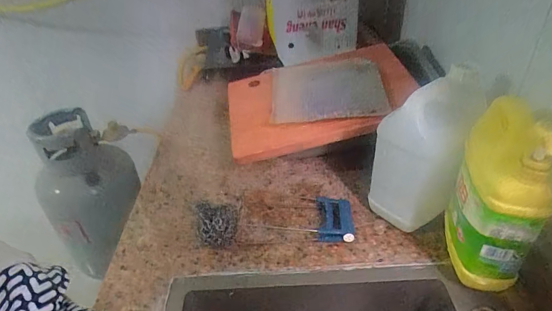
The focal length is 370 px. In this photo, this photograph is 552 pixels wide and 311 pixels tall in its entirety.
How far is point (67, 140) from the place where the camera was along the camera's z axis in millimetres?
1142

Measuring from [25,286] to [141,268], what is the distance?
30.2 cm

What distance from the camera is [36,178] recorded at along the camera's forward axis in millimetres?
1179

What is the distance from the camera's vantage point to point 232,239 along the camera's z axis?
53.3cm

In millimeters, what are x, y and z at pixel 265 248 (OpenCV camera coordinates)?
(-15, 138, 554)

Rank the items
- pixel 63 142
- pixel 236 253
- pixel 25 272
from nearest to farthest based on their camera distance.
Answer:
pixel 25 272 < pixel 236 253 < pixel 63 142

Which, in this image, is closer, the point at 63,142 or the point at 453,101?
the point at 453,101

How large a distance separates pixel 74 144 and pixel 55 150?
0.06 m

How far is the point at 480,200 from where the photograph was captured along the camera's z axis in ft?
1.33

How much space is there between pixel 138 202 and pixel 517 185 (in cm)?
55.3

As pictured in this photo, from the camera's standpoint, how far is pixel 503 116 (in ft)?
1.37

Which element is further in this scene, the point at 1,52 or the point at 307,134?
the point at 1,52

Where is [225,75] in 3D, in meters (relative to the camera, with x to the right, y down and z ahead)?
(-0.133, -0.211, 0.973)

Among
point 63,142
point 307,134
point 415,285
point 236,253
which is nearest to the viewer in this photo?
point 415,285

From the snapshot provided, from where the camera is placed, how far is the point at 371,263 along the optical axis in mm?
525

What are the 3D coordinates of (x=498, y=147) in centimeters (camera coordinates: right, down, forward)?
(24.2, -0.9, 40.3)

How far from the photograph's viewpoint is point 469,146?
44.9 cm

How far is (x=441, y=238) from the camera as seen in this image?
0.56 m

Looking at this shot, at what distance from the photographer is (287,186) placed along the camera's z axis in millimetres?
660

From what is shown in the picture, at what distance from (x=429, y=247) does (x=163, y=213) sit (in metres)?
0.43

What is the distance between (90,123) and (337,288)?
3.397ft

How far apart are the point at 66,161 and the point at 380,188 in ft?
3.28
